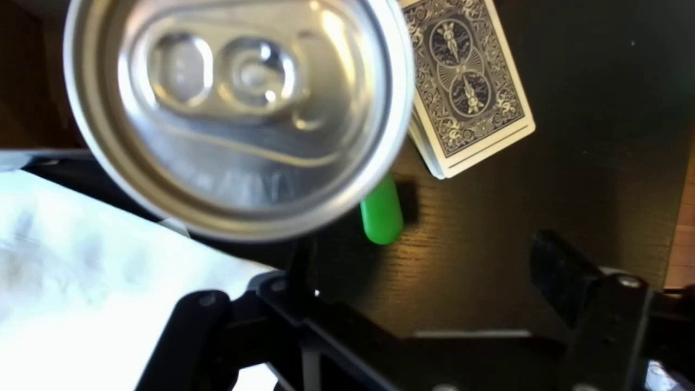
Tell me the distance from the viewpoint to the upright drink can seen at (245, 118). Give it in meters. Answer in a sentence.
From the lens, the upright drink can seen at (245, 118) is about 0.072 m away.

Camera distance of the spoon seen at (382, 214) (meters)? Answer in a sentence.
Along the camera's viewing axis, the spoon seen at (382, 214) is 0.217 m out.

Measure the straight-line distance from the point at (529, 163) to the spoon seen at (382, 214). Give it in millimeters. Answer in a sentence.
A string stretched from the point at (529, 163) to the spoon seen at (382, 214) would measure 97 mm.

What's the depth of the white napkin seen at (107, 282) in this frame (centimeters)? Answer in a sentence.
The distance from the camera to the white napkin seen at (107, 282) is 19.5 cm.

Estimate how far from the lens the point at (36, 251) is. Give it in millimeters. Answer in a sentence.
Seen from the camera, the point at (36, 251) lies at a depth of 188 mm.

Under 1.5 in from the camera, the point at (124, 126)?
No.

